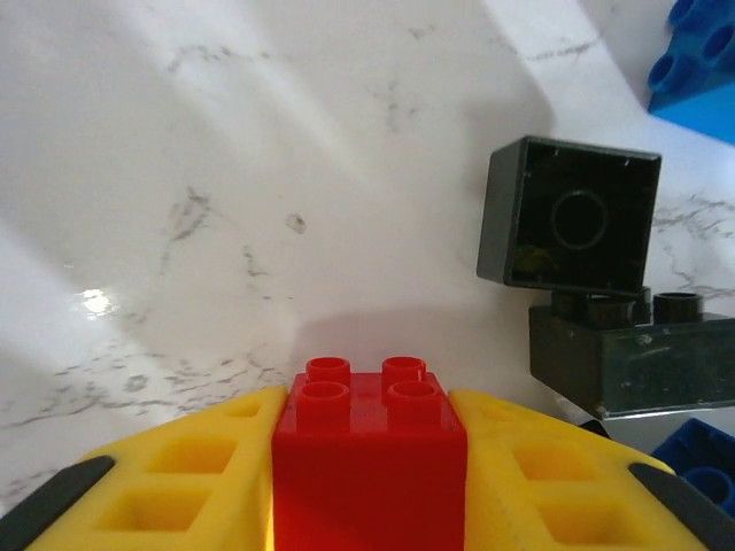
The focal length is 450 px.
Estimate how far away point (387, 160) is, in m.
0.114
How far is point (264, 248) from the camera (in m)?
0.113
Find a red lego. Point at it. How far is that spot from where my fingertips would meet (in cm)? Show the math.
Where the fingertips would meet: at (370, 413), depth ≈ 9.5 cm
Red lego: at (369, 450), depth ≈ 7.4 cm
Forward = object depth − fingertip depth = 7.4 − 9.5 = -2.1 cm
Right of the fingertips ≈ 0.0 cm
Down from the fingertips ≈ -0.1 cm
Total distance = √(forward² + right² + down²) = √((-2.1)² + 0.0² + (-0.1)²) = 2.1 cm
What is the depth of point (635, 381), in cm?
9.1
